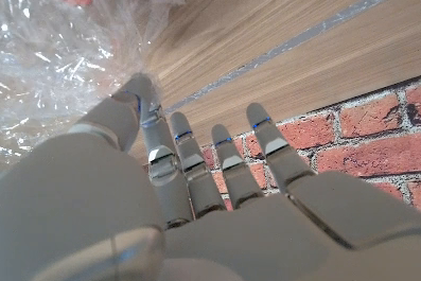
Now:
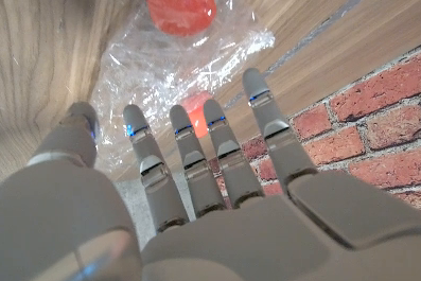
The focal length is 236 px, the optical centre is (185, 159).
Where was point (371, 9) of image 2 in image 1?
[277, 69]
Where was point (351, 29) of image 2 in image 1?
[263, 81]
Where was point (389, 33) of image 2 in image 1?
[292, 93]
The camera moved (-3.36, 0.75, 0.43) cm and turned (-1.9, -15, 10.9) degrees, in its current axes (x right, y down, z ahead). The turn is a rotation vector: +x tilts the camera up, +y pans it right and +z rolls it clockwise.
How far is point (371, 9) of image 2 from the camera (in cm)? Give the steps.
In image 1: (277, 69)
Lens distortion: small, but non-square pixels can throw off triangulation
Estimated depth ~ 26.1 cm
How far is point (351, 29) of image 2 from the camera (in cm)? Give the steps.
In image 1: (263, 81)
Lens distortion: small, but non-square pixels can throw off triangulation
Estimated depth ~ 29.0 cm
